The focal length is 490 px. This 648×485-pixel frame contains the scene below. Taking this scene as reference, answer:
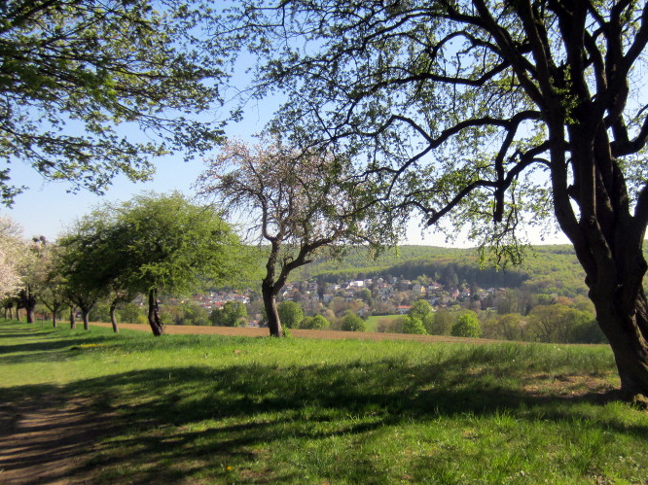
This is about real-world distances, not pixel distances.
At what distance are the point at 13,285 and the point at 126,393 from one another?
34540 mm

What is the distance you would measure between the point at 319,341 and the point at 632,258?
12518 mm

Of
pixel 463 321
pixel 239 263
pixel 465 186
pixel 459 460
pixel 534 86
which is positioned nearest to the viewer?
pixel 459 460

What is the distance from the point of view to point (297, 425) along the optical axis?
7.13 meters

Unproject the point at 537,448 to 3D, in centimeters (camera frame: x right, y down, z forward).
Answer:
(238, 229, 513)

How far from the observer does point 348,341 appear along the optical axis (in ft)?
57.2

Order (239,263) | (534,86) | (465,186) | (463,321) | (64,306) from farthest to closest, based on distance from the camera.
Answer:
(64,306) > (463,321) > (239,263) > (465,186) > (534,86)

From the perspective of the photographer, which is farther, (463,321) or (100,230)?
(463,321)

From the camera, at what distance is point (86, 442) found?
24.8 ft

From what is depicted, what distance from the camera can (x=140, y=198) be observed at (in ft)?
88.2

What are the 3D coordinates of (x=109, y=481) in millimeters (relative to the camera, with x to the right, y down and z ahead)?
(-2409, 2728, 5759)

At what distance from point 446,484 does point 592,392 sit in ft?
14.7

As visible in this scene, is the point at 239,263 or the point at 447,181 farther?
the point at 239,263

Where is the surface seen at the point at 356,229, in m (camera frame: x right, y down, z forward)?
(0.73, -0.26, 10.46)

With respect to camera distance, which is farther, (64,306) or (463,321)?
(64,306)

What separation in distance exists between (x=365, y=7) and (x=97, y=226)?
2253 centimetres

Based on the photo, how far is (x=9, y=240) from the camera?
45.3 metres

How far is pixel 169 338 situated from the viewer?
898 inches

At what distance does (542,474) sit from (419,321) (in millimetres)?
37958

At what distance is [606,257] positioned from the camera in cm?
712

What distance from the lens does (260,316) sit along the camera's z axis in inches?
2368

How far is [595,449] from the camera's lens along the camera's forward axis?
16.2 ft

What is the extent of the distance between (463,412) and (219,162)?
17306 mm
